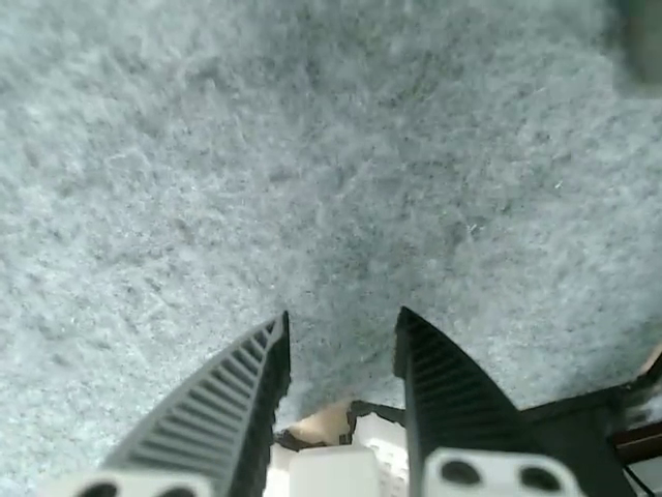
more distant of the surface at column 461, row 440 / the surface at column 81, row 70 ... the surface at column 81, row 70
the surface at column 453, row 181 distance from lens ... 16.8 cm
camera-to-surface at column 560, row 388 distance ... 24.1 cm
